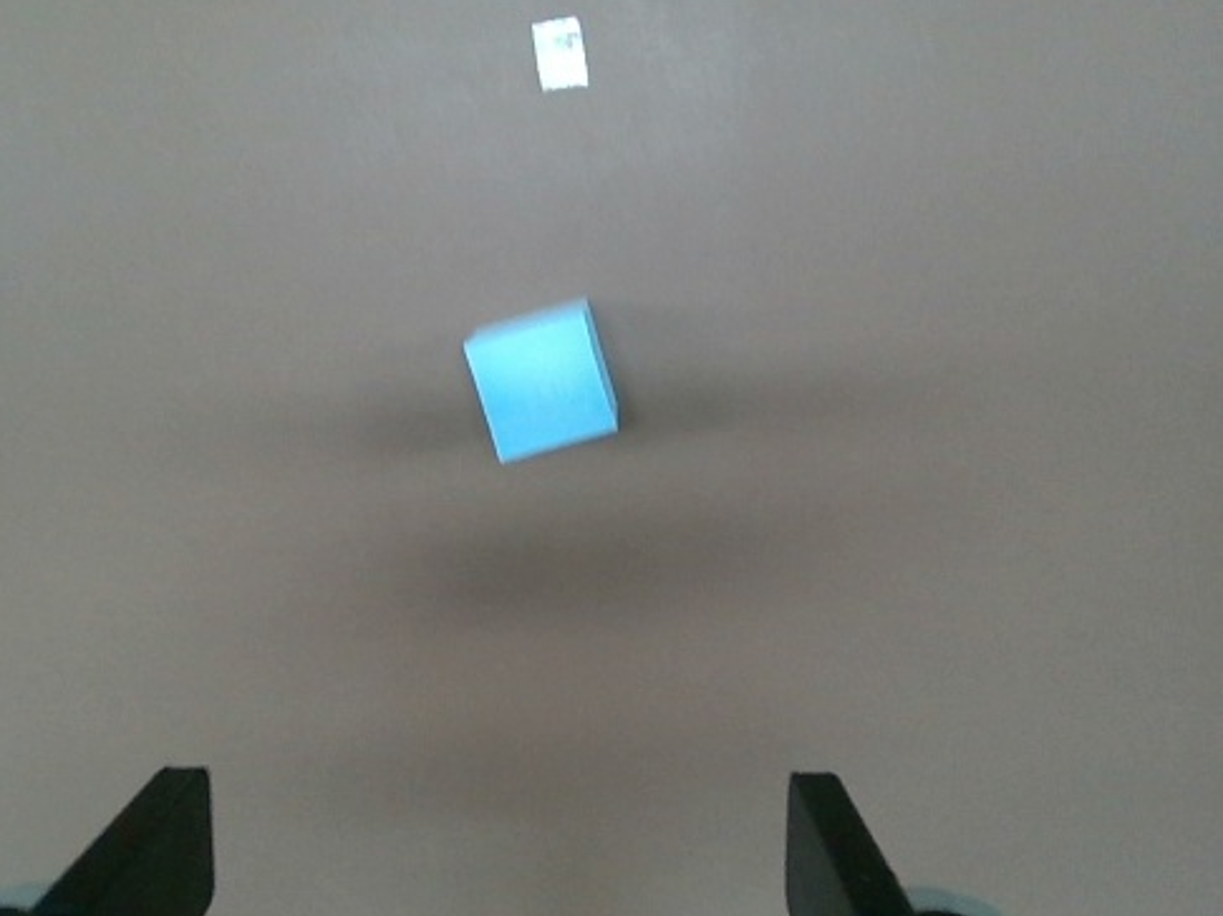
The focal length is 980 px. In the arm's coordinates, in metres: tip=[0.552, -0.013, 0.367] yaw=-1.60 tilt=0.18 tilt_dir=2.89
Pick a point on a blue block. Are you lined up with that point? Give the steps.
Blue block: pixel (538, 362)
Going straight down, the gripper lands at: (569, 382)
Error right in the picture ≈ -0.015 m
Error up in the picture ≈ 0.010 m
Picture right, in the arm's axes = (cos(yaw), sin(yaw)) = (cos(-1.60), sin(-1.60)) = (-0.029, -1.000)
Picture up, in the arm's axes = (-sin(yaw), cos(yaw)) = (1.000, -0.029)
Move = error right × picture right + error up × picture up = -0.015 × (-0.029, -1.000) + 0.010 × (1.000, -0.029) = (0.010, 0.015) m
Goal = tip + move = (0.552, -0.013) + (0.010, 0.015) = (0.562, 0.002) m
Distance to move = √(0.010² + 0.015²) = 0.018 m
Lined up (within 0.02 m)? 0.018 < 0.02, so yes
